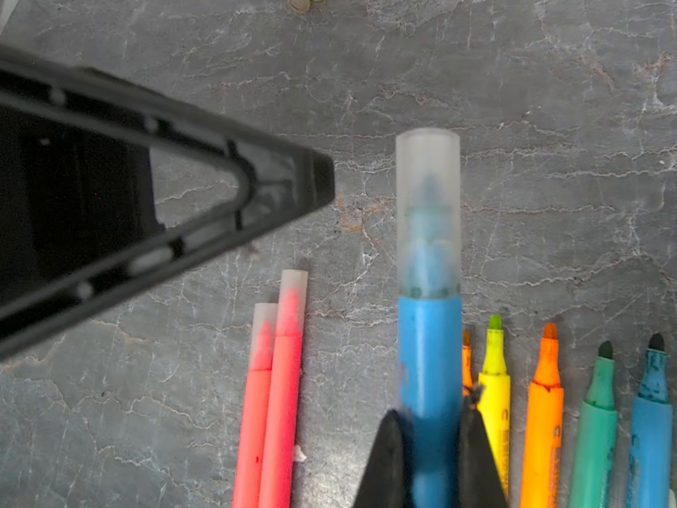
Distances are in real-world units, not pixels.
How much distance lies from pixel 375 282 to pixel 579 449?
12.5cm

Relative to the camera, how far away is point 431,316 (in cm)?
8.6

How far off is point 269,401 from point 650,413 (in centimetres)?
18.6

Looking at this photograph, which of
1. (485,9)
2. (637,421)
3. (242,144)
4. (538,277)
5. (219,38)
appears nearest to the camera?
(242,144)

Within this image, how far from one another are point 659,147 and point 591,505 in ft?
0.509

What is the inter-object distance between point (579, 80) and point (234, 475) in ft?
0.933

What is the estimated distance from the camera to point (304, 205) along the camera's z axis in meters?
0.097

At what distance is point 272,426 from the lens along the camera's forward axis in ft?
0.773

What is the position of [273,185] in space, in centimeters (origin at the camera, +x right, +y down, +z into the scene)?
(-1.4, -1.5, 9.6)

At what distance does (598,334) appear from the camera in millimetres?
170

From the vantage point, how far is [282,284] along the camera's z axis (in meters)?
0.251

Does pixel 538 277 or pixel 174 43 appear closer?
pixel 538 277

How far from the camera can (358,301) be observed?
0.776 ft

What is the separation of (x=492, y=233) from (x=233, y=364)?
0.572ft

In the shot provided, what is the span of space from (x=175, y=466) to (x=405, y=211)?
0.256 metres

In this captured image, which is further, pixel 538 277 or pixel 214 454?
pixel 214 454

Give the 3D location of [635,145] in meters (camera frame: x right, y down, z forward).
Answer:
(0.149, -0.051, 0.171)

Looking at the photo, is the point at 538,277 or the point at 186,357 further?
the point at 186,357

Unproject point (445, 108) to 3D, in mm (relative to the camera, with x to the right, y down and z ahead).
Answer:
(65, -82, 228)

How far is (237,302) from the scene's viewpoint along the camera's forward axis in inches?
11.05

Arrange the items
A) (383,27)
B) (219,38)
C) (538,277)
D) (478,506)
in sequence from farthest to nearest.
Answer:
(219,38)
(383,27)
(538,277)
(478,506)

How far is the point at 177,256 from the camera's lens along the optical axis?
0.322ft

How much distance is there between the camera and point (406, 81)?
9.61 inches
